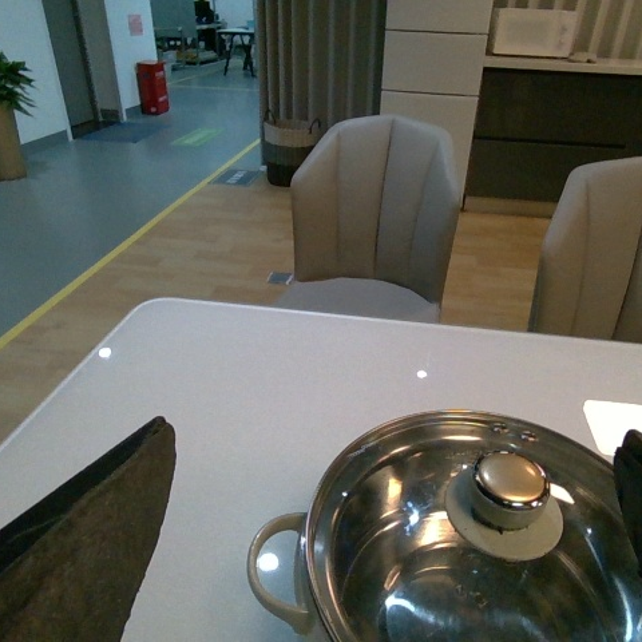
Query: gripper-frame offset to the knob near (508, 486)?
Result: 85 mm to the right, 160 mm down and 140 mm forward
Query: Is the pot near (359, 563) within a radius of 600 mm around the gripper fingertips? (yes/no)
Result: Yes
